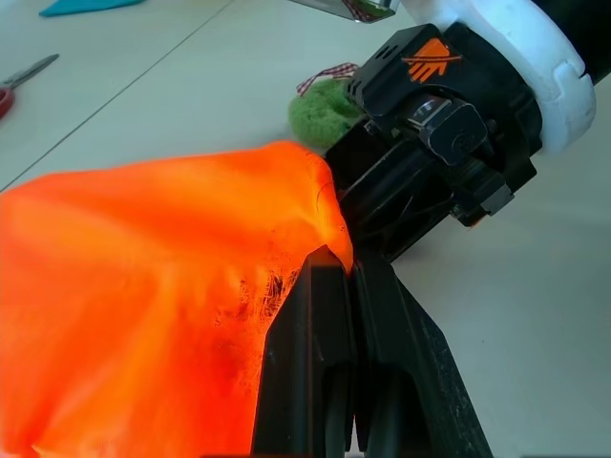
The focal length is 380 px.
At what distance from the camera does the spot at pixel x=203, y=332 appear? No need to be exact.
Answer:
4in.
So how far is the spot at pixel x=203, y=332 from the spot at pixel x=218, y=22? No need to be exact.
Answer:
16in.
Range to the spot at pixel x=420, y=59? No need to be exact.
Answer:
4in.
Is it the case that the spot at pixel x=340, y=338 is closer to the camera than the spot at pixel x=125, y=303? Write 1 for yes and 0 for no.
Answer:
1
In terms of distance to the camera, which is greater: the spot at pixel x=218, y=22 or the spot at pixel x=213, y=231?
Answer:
The spot at pixel x=218, y=22.
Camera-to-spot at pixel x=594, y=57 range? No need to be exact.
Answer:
4in.
